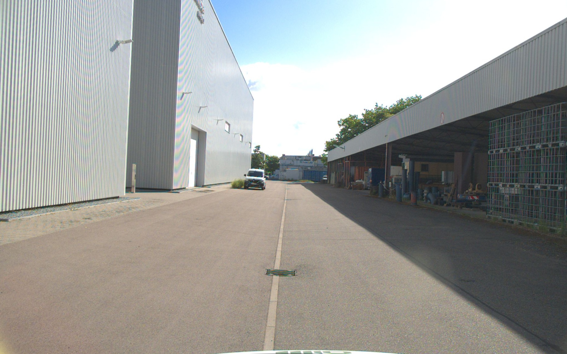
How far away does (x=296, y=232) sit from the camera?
12.8 metres

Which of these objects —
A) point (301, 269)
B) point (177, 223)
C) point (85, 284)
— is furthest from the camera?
point (177, 223)

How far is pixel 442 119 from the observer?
76.2 feet

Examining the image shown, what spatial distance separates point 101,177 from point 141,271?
1182 centimetres

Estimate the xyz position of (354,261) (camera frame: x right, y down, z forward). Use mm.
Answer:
(1174, 1480, 8445)

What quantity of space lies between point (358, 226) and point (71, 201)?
9.27 meters

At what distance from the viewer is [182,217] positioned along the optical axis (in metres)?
14.3

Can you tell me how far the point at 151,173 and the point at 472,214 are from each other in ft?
60.6

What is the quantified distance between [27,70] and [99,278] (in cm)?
844

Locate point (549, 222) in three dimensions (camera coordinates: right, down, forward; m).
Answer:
(7.44, 1.32, 13.57)

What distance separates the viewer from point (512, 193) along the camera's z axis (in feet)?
53.9

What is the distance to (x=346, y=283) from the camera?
6707 millimetres

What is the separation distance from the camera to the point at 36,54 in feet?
41.9

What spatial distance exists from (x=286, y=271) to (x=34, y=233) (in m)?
5.17

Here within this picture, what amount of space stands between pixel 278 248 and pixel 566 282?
5.29m

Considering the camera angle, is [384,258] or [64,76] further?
[64,76]

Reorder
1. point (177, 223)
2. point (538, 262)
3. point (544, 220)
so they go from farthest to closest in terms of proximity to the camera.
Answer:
point (544, 220), point (177, 223), point (538, 262)

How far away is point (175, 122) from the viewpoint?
28738 millimetres

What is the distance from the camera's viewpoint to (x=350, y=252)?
372 inches

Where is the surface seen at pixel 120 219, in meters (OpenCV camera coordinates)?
(-4.39, 1.13, 12.53)

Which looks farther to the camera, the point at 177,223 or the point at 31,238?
the point at 177,223

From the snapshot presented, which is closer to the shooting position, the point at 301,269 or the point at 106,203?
the point at 301,269

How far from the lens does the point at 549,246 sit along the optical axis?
1060 cm
